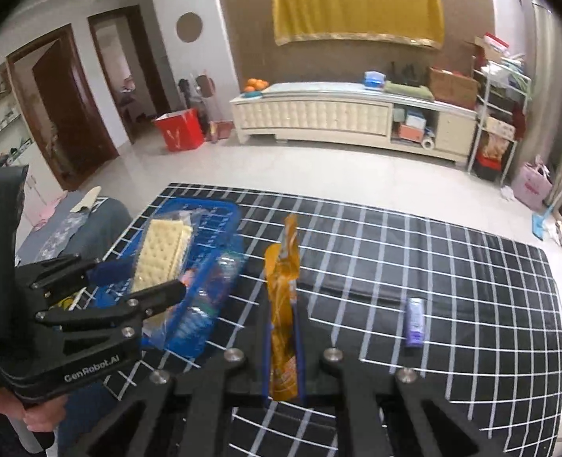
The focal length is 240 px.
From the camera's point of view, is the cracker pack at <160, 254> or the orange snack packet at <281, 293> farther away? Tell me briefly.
My answer is the cracker pack.
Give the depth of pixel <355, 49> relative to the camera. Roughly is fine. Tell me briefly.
Around 52 inches.
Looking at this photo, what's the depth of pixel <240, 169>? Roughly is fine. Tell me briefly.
Its depth is about 63 inches.
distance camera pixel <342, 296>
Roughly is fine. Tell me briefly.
The depth is 15 inches.
